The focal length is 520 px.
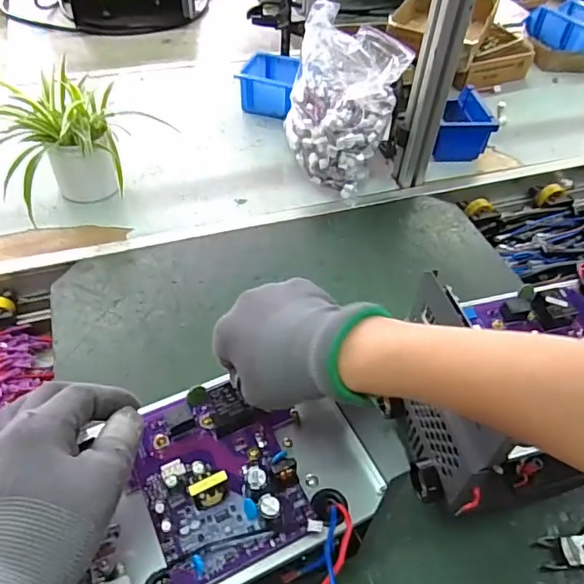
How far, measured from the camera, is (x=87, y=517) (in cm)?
26.7

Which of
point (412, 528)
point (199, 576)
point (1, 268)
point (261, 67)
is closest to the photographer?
point (199, 576)

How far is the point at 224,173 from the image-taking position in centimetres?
84.5

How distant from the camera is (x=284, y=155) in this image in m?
0.872

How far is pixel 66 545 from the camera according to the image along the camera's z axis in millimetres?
257

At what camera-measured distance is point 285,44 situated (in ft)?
3.530

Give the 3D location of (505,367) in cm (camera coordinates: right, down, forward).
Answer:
(10.6, 3.8, 26.1)

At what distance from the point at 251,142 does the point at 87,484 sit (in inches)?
28.43

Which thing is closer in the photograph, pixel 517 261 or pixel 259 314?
pixel 259 314

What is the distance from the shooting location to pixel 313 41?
0.763 m

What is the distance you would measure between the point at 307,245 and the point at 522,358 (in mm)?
498

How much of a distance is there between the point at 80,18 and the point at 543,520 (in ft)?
4.180

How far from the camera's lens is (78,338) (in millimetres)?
613

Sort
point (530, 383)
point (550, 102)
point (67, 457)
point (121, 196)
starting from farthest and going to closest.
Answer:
point (550, 102) > point (121, 196) > point (67, 457) > point (530, 383)

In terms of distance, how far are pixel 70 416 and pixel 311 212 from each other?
1.786 ft

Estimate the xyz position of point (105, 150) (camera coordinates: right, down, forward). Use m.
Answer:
(-0.258, -0.195, 0.725)

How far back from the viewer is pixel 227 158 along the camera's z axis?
0.868 metres

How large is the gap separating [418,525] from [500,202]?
0.615 m

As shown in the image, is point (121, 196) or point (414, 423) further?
point (121, 196)

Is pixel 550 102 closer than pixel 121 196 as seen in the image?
No

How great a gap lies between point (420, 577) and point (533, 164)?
70.4 cm

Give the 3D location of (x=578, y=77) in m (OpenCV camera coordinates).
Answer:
(0.624, -0.467, 1.150)

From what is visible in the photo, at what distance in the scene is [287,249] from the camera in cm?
72.4
